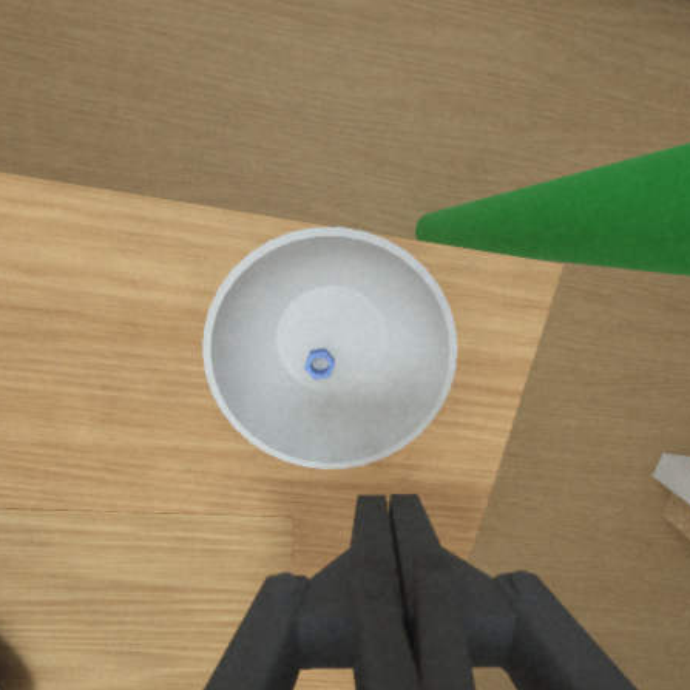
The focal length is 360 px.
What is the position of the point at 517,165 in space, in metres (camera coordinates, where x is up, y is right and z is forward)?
(0.454, 0.442, 0.938)

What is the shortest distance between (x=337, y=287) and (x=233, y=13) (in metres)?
1.007

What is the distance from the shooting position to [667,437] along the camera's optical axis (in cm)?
117.3

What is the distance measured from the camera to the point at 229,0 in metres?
0.836

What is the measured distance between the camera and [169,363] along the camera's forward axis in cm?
18.0

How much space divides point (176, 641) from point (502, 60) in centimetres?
117.7

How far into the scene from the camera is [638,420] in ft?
3.781

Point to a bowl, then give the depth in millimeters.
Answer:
(346, 317), 171 millimeters

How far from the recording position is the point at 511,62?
2.877 feet

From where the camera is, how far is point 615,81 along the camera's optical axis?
0.891 metres

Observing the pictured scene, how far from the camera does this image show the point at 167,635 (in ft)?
0.753

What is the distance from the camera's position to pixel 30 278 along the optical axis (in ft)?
0.550

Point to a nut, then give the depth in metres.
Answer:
[320,372], 0.174 metres

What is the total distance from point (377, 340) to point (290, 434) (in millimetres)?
60

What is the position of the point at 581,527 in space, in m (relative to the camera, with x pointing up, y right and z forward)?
(-0.660, 0.851, 1.268)
